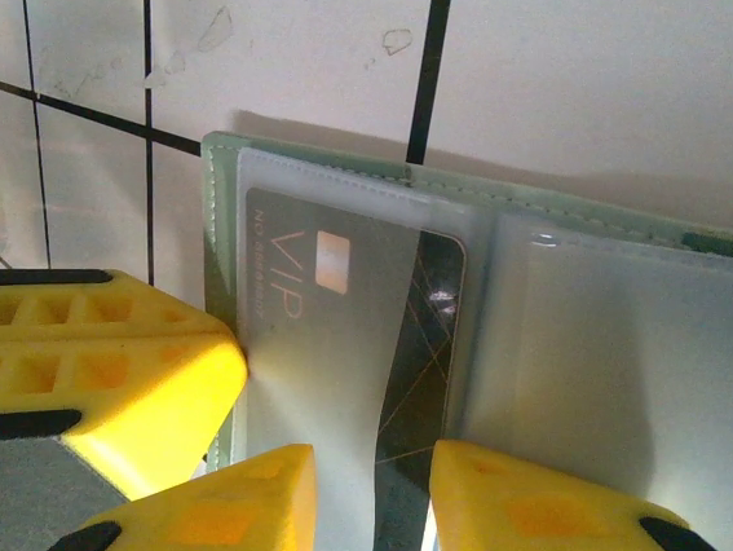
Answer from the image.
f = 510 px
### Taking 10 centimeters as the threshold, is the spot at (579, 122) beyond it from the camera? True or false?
False.

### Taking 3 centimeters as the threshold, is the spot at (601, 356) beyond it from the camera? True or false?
True.

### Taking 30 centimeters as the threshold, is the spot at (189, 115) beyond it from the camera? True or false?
False.

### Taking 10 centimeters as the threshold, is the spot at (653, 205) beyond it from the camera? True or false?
False.

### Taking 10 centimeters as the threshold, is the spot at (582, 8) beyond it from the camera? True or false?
False.

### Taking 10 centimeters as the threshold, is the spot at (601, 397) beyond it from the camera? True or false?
False.

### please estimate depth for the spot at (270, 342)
The depth at the spot at (270, 342) is 11.7 centimeters.

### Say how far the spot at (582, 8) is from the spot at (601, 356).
A straight line from the spot at (582, 8) to the spot at (601, 356) would be 4.8 centimeters long.

